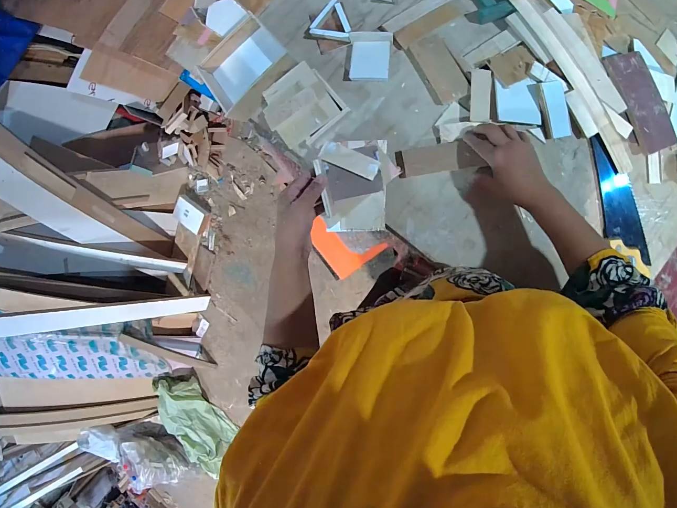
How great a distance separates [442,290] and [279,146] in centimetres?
38.6

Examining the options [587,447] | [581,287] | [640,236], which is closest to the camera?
[587,447]

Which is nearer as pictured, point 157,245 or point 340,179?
point 340,179

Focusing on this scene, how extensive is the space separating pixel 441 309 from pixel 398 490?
0.565 feet

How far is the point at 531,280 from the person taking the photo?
0.481m

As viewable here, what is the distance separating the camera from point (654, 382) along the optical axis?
132 millimetres

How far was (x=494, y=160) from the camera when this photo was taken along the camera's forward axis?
1.285 ft

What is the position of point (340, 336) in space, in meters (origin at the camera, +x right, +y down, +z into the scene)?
(0.000, 0.078, 0.303)

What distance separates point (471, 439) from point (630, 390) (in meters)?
0.127

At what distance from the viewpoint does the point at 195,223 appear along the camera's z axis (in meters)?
1.382

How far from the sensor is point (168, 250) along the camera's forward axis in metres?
1.499

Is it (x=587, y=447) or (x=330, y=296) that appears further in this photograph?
(x=330, y=296)

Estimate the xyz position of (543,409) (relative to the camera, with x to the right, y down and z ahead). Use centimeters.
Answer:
(11.8, 9.4, 14.7)

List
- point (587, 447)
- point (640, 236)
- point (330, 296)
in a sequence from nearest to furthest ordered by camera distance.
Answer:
point (587, 447), point (640, 236), point (330, 296)

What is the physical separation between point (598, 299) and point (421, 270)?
0.354m

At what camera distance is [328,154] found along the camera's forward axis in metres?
0.465

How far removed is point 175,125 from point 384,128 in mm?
1085

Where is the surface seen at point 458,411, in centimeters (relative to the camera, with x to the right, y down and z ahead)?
(7.3, 10.1, 17.8)

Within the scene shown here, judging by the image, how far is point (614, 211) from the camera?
1.344ft

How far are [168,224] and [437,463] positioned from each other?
1593 millimetres

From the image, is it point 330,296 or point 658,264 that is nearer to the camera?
point 658,264

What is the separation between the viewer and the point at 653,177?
0.372 meters

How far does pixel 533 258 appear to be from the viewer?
47.3 cm
